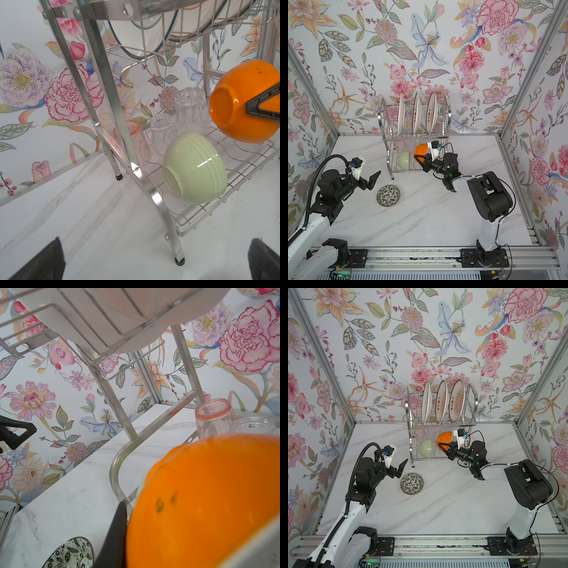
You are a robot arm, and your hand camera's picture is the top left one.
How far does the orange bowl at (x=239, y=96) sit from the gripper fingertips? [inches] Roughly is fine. 9 inches.
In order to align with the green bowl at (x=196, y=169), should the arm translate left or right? Right.
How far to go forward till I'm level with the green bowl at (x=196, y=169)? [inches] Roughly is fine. 6 inches.
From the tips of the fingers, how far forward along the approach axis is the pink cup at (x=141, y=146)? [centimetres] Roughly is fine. 30 centimetres.
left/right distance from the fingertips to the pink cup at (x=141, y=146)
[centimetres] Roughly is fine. Left by 3 centimetres.
